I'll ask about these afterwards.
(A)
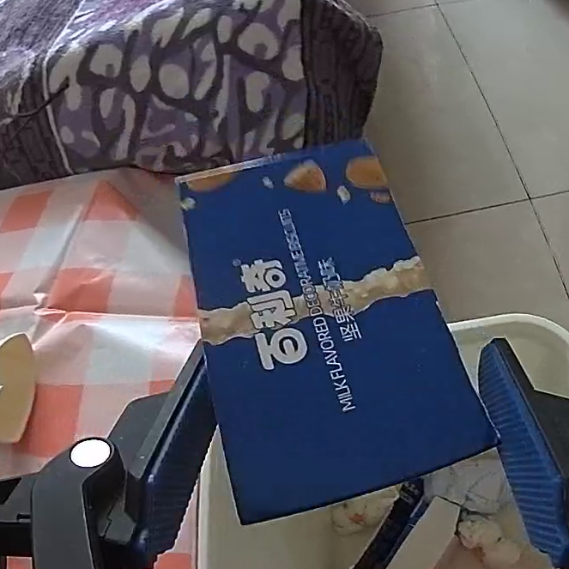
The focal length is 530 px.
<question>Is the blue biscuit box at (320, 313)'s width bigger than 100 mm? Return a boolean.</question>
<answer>False</answer>
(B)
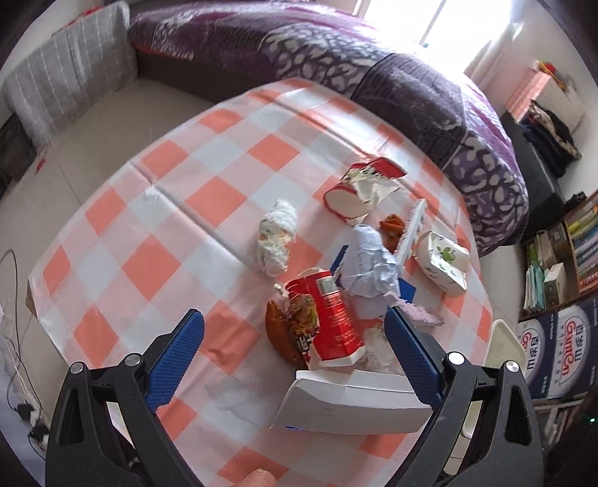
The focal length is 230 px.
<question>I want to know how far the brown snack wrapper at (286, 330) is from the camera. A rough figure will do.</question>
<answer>~199 mm.</answer>
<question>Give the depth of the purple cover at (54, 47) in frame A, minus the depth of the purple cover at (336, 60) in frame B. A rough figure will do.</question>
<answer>106 mm.</answer>
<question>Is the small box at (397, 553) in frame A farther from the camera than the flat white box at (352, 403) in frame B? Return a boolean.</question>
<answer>True</answer>
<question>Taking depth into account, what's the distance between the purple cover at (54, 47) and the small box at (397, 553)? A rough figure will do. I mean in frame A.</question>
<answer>~624 mm.</answer>
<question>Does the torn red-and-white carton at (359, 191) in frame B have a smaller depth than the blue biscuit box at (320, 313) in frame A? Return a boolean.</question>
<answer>False</answer>
